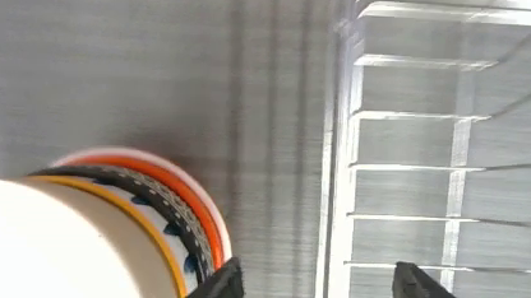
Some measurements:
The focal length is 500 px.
[request] Camera distance of the bowls at pixel (41, 270)?
[reply] 163 millimetres
[request] In order to align with the bowls at pixel (41, 270), should the arm translate left or right?
[reply] left
